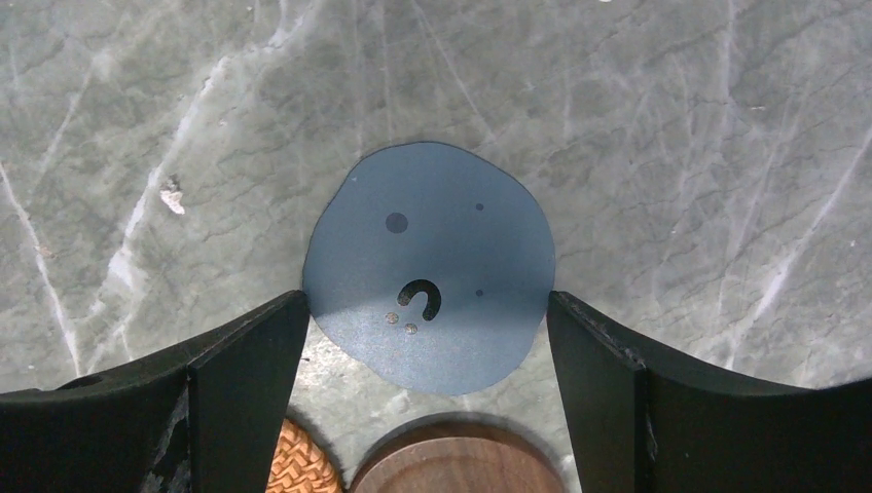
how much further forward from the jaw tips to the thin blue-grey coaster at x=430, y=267 About 7 millimeters.
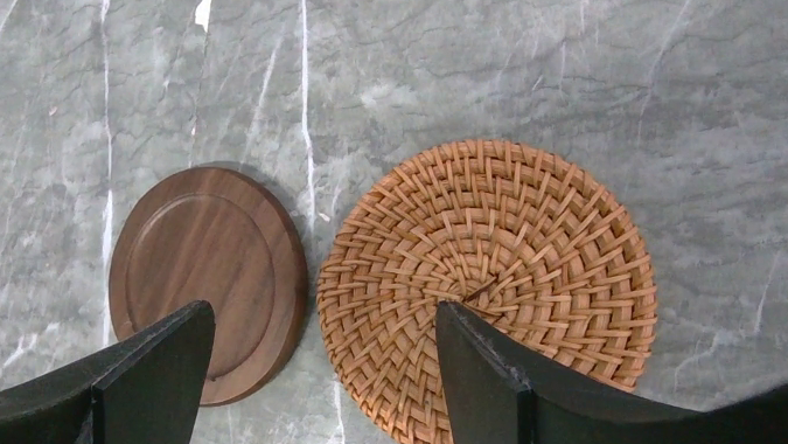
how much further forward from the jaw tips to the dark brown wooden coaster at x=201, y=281 About 33 millimeters.
